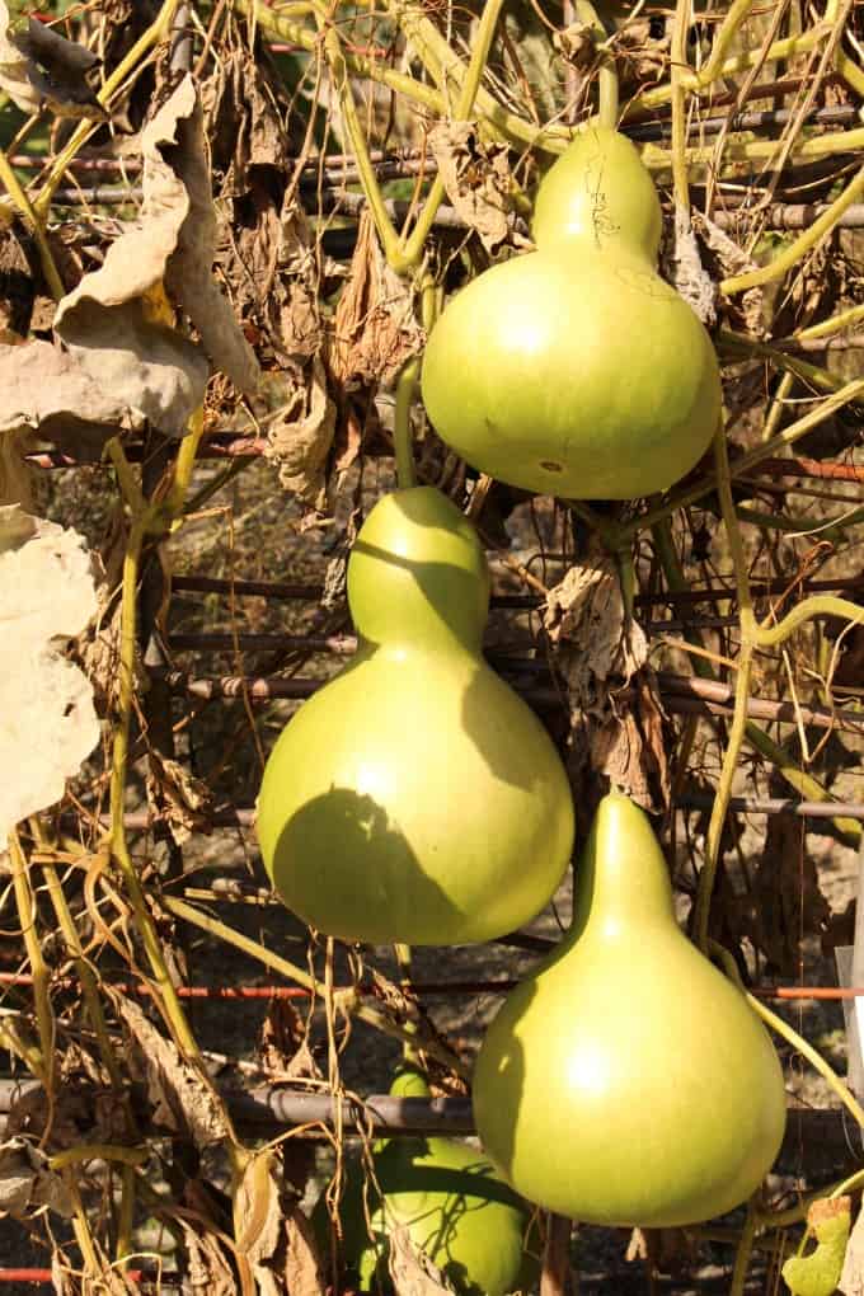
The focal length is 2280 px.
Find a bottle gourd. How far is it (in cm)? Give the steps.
Location: (417, 759)
Opposite edges: (413, 942), (421, 487)
Size in the image = √((421 - 413)² + (942 - 487)²) = 455 px
Actual size ≈ 27.5 cm
Distance from the camera = focal length × actual size / size in the image = 2280 × 27.5 / 455 = 137.8 cm
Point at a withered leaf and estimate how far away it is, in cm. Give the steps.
Location: (151, 263)
Opposite edges: (149, 418), (181, 81)
Size in the image = √((181 - 149)² + (418 - 81)²) = 339 px
Actual size ≈ 18.3 cm
Distance from the camera = focal length × actual size / size in the image = 2280 × 18.3 / 339 = 123.1 cm
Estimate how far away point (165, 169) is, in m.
1.24
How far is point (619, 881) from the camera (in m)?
1.43
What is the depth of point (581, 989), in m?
1.38
